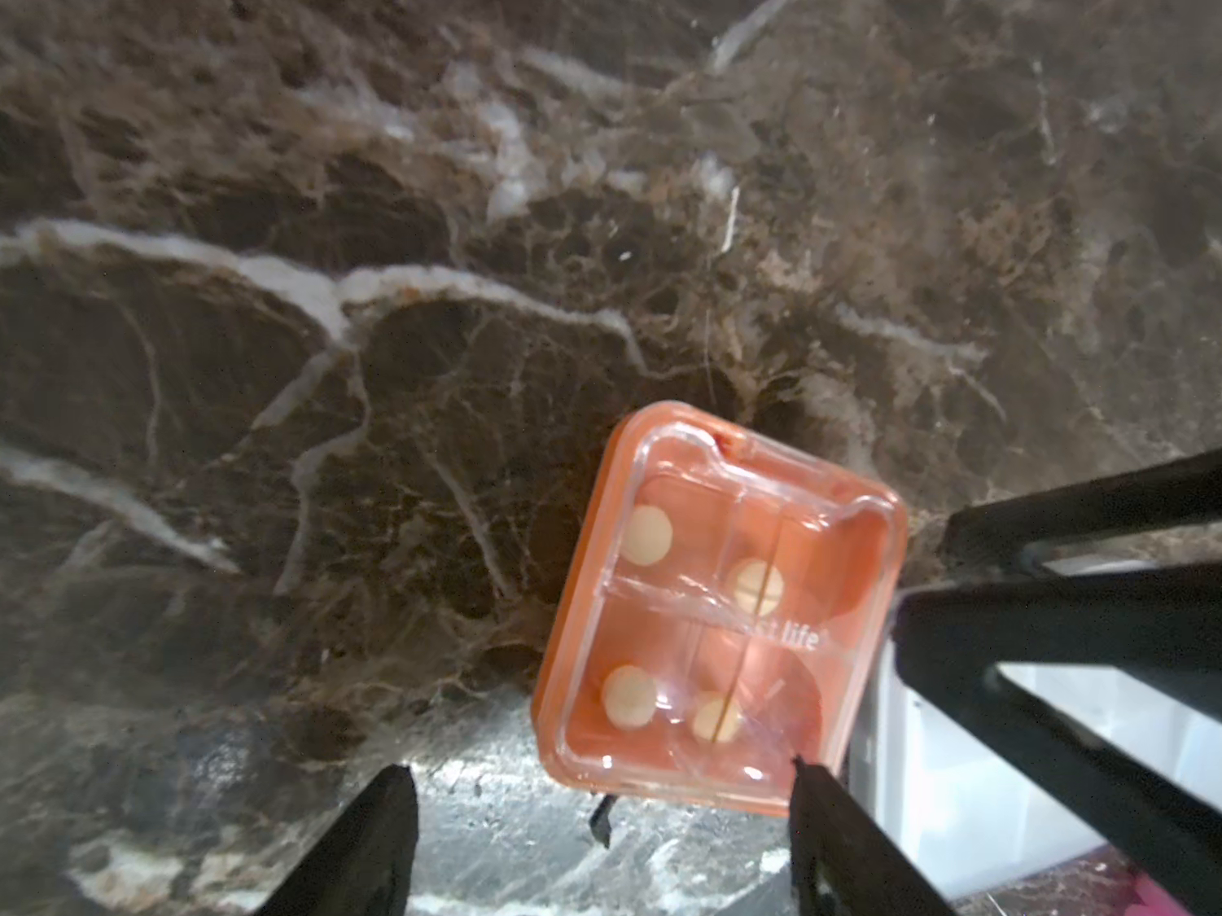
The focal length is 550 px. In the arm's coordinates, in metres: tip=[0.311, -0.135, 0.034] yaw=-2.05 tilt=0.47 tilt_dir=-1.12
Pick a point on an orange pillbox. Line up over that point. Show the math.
Orange pillbox: at (740, 551)
Spot straight below the gripper: (589, 775)
Offset right in the picture ≈ 0.034 m
Offset up in the picture ≈ 0.037 m
Picture right, in the arm's axes = (cos(yaw), sin(yaw)) = (cos(-2.05), sin(-2.05)) = (-0.461, -0.887)
Picture up, in the arm's axes = (-sin(yaw), cos(yaw)) = (0.887, -0.461)
Move = offset right · picture right + offset up · picture up = 0.034 · (-0.461, -0.887) + 0.037 · (0.887, -0.461) = (0.017, -0.047) m
New position = tip + move = (0.311, -0.135) + (0.017, -0.047) = (0.328, -0.182) m
Distance to move = √(0.017² + (-0.047)²) = 0.050 m
Lined up already (within 0.02 m)? 0.050 ≥ 0.02, so no
